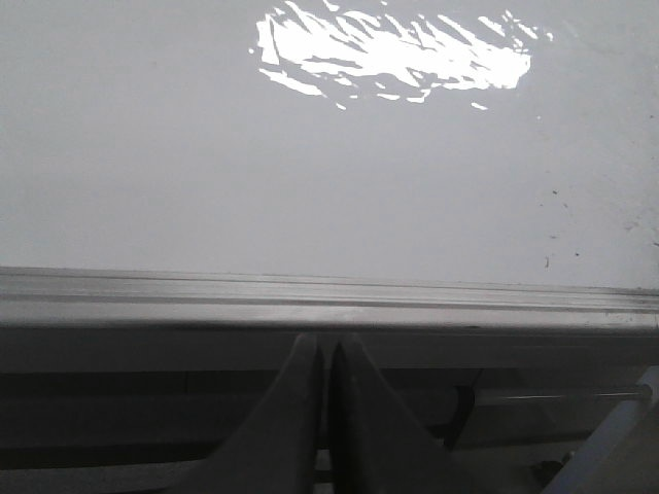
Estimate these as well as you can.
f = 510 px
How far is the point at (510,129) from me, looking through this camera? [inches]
9.0 inches.
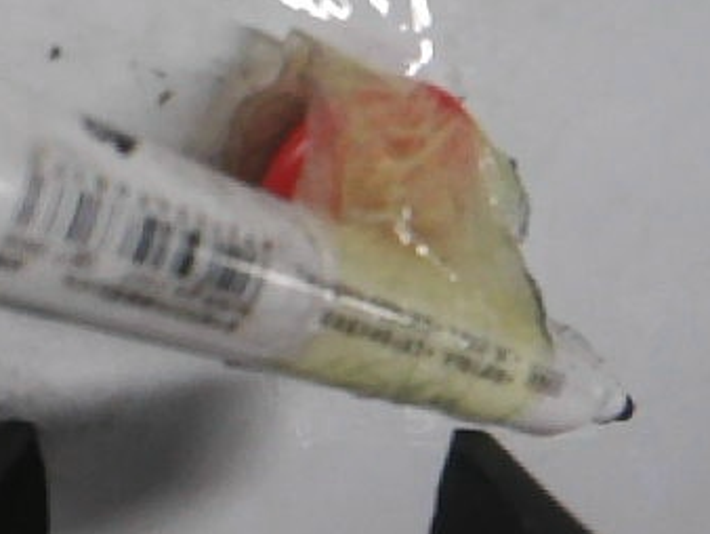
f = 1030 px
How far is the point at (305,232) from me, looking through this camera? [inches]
3.7 inches.
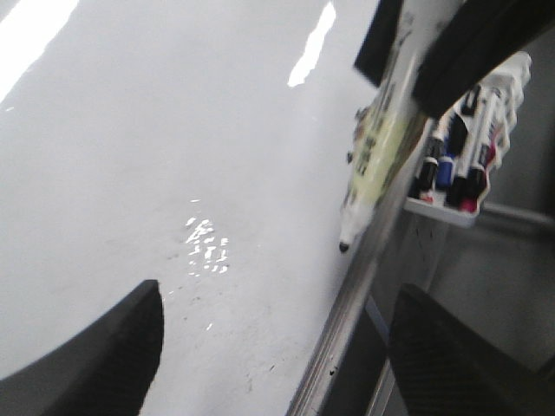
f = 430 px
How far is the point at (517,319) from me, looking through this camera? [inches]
42.4 inches.
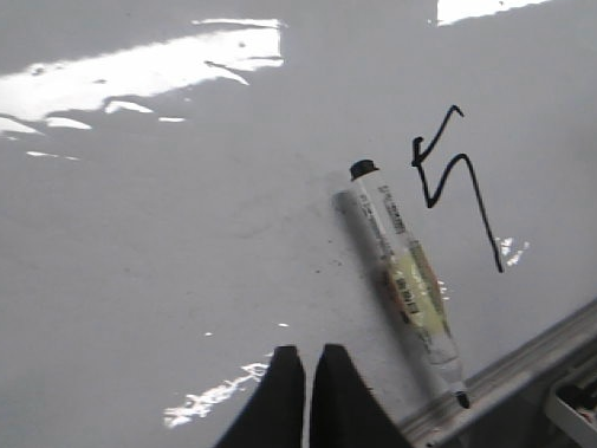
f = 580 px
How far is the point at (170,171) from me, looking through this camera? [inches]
10.8 inches.
